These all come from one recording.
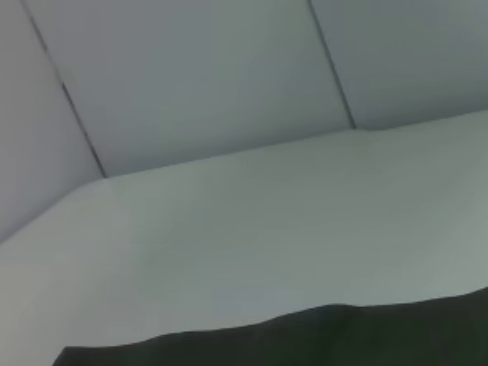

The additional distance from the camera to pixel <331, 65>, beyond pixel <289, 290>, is 305 mm.
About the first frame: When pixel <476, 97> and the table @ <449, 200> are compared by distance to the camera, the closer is the table @ <449, 200>.
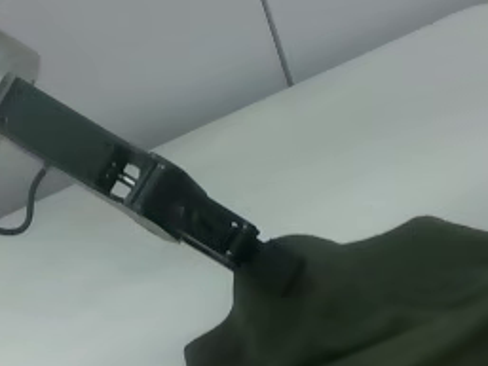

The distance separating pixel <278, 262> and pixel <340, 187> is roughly 133 mm.
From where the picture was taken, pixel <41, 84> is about 789 mm away.
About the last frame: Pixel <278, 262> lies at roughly 530 mm from the camera.
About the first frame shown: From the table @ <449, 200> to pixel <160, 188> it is 423 mm.
